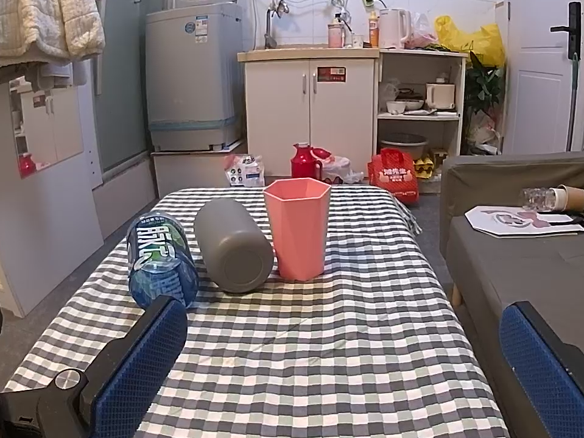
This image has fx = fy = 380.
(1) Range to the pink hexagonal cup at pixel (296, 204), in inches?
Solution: About 14.0 inches
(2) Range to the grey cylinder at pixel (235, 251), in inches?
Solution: About 13.6 inches
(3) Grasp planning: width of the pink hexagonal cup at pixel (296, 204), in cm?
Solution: About 5.6 centimeters
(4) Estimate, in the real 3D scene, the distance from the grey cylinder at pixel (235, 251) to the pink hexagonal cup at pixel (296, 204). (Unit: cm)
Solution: About 7.4 centimeters
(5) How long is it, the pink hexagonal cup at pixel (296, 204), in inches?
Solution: About 4.4 inches
